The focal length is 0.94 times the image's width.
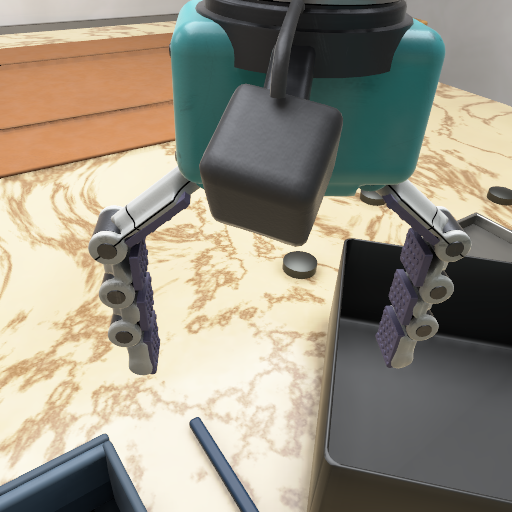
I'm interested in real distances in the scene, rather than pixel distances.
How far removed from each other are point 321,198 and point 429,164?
1.128 metres

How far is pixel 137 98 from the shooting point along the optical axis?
1.376 metres

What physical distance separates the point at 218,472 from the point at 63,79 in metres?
1.361

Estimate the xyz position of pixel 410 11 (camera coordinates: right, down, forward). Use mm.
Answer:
(880, -1393, 2752)

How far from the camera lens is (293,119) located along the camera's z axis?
0.096 m

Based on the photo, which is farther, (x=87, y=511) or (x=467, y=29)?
(x=467, y=29)

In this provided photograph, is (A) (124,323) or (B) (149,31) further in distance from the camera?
(B) (149,31)

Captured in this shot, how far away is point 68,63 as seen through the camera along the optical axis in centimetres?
161.6

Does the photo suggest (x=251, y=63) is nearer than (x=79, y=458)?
Yes

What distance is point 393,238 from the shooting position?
87.8cm

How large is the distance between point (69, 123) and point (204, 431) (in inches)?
37.31

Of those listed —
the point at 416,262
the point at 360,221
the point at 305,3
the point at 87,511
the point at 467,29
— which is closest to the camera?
the point at 305,3

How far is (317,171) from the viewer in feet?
0.301

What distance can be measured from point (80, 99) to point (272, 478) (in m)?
1.189

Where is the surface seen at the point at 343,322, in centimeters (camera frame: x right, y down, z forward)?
(12.5, 9.5, 68.9)

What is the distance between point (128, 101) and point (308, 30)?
1.332m

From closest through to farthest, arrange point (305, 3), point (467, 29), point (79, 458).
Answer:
point (305, 3), point (79, 458), point (467, 29)

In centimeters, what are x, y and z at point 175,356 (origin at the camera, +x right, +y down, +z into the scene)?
(-10.5, 13.1, 62.8)

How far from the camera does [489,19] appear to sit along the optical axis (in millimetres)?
2412

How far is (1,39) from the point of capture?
186.0 centimetres

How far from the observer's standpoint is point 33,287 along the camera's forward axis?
0.721 m

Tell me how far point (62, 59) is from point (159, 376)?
1.438 m

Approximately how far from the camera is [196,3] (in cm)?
16.1
